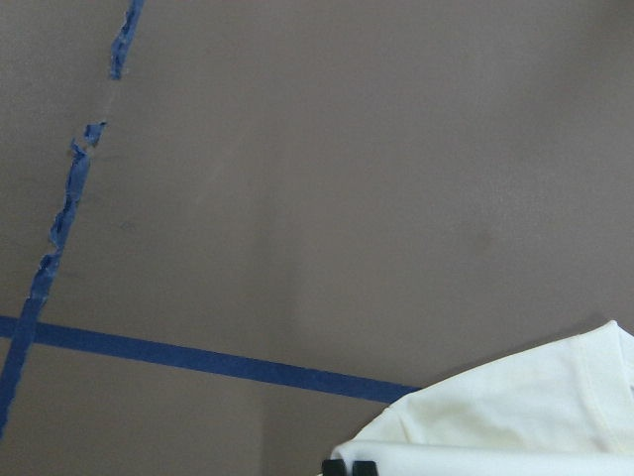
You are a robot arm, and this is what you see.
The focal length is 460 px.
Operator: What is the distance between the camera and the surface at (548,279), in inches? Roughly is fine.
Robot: ~10 in
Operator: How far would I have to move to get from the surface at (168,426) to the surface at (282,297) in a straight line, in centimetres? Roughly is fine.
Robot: ~8 cm
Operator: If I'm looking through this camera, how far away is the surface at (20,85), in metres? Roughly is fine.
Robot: ~0.26 m
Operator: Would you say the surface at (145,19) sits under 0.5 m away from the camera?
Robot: yes
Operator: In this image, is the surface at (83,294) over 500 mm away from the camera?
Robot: no
